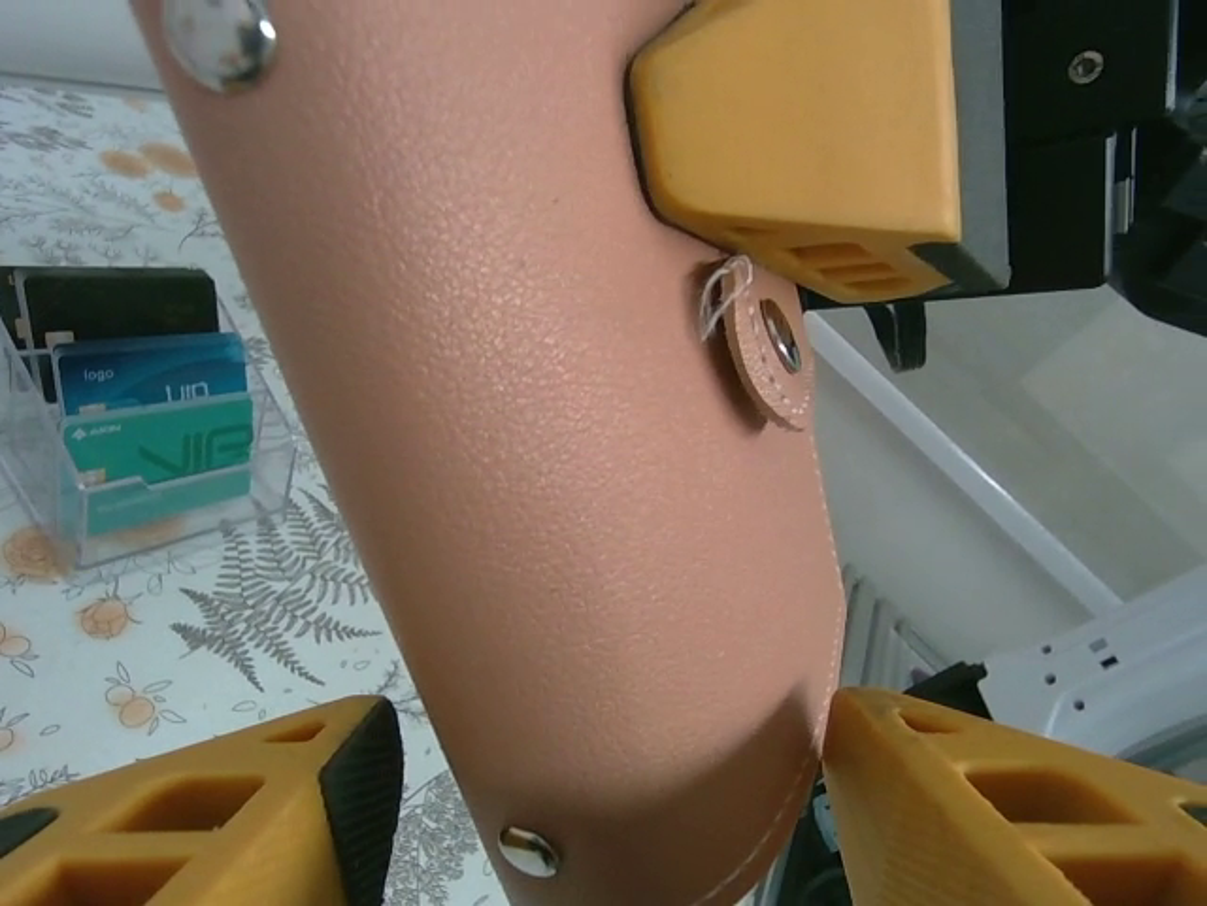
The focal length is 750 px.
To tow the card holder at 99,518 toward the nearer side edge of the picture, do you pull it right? no
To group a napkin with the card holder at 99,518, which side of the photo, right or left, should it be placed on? left
